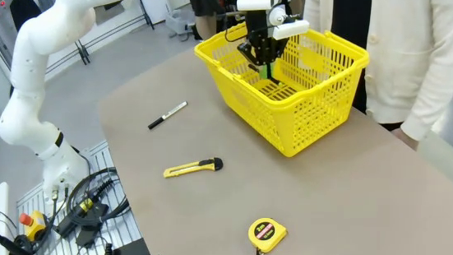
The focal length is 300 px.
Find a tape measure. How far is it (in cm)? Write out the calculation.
Position in the image: (265, 231)
Endpoints: (253, 223), (275, 246)
Apparent size = √((275 − 253)² + (246 − 223)²) = 32 px
True size ≈ 6.0 cm
Depth = focal length × true size / apparent size = 300 × 6.0 / 32 = 56.2 cm
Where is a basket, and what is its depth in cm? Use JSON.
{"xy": [293, 112], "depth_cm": 51.8}
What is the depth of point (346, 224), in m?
0.534
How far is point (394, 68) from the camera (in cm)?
62.8
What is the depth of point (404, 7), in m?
0.505
